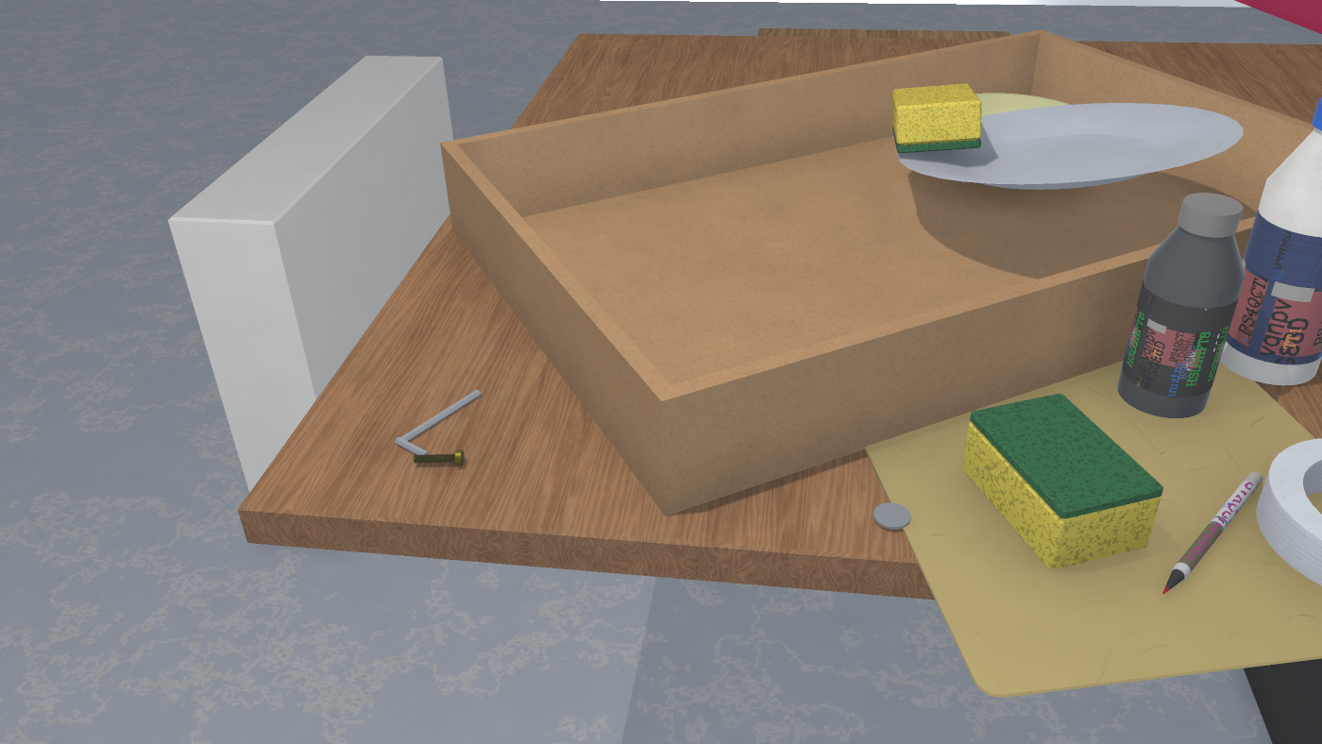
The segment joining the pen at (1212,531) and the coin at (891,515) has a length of 0.159m.
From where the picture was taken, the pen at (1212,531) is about 0.551m away.
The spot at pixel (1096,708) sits 1.615m from the camera.
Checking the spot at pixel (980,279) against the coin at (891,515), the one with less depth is the coin at (891,515).
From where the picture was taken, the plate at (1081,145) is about 0.841m away.
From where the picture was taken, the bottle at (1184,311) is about 0.607m away.
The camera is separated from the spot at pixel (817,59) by 1.242m.
